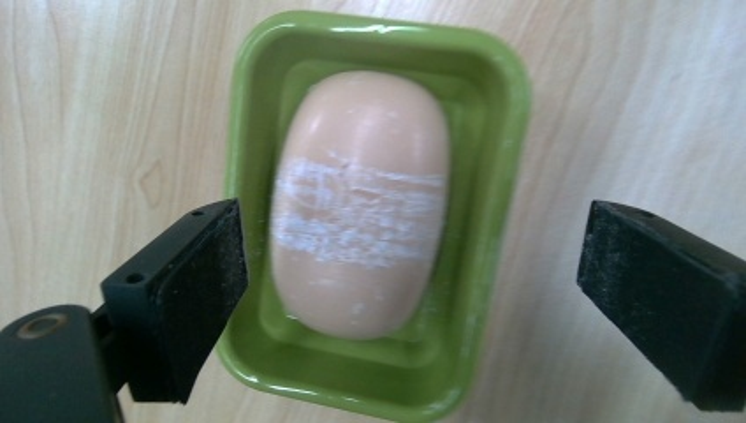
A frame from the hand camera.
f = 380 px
Prompt: Let me know whether the soap bar exceeds 10 cm in width. Answer yes or no.
Response: No

Prompt: How long is the soap bar at its longest point in cm? Tell me briefly.
Response: End to end, the soap bar spans about 8.6 cm.

